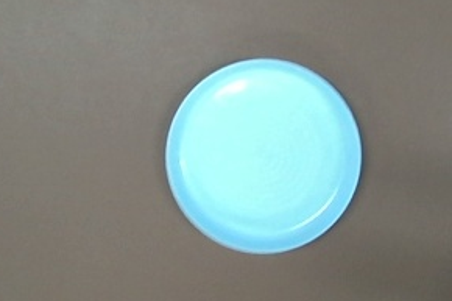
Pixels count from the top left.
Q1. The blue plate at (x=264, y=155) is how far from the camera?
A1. 58.9 centimetres

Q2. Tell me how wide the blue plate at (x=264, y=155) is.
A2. 18.8 centimetres

